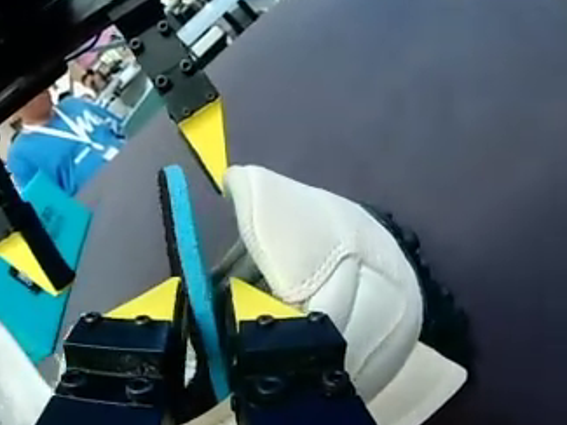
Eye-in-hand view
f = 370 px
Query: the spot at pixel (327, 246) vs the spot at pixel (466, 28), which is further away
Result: The spot at pixel (466, 28)
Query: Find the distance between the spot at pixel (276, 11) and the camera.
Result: Roughly 782 mm
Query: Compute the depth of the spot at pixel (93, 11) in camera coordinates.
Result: Roughly 119 mm
